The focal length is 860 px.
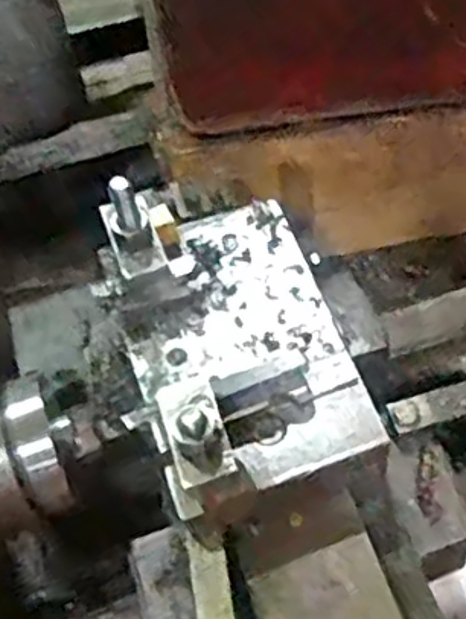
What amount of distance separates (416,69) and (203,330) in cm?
25.6

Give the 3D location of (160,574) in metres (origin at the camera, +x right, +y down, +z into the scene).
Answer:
(-0.038, 0.143, 0.474)

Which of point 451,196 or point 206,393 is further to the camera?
point 451,196

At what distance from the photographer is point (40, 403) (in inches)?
16.22

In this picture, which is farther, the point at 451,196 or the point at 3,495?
the point at 451,196

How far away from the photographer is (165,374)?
1.565ft

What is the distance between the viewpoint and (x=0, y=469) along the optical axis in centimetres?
40.2

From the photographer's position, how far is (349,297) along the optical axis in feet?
1.85

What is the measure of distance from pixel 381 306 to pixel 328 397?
0.967 feet

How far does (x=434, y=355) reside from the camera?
57.6 cm

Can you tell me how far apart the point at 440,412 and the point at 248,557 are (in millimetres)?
135

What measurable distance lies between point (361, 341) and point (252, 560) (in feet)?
0.52

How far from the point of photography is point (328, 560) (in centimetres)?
44.8

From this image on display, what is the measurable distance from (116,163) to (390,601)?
1.972 ft

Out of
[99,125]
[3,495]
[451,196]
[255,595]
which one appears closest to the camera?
[3,495]

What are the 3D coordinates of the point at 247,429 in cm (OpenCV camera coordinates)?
(0.8, 6.2, 44.7)

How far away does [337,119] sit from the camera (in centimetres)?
62.7

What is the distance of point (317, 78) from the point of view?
605 mm

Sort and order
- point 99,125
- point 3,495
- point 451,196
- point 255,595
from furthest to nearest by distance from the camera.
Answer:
point 99,125 > point 451,196 > point 255,595 > point 3,495

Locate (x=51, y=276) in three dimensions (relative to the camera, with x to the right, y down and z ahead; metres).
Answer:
(-0.181, -0.034, 0.897)

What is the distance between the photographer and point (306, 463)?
0.44m

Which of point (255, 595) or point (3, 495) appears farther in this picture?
point (255, 595)

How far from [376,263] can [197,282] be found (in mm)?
292
